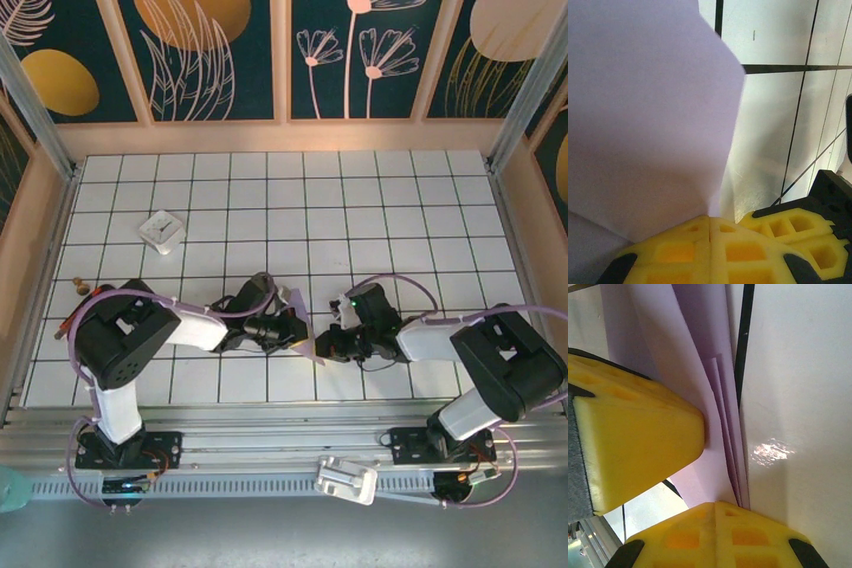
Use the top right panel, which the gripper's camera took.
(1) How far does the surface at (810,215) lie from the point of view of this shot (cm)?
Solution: approx. 12.0 centimeters
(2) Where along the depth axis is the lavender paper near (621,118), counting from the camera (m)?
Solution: approx. 0.057 meters
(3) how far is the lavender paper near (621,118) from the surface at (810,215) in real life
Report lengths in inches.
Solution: approx. 4.2 inches
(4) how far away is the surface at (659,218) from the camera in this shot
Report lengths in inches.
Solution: approx. 3.1 inches
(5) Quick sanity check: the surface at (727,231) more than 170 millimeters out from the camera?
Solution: no
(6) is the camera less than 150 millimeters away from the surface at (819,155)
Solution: no
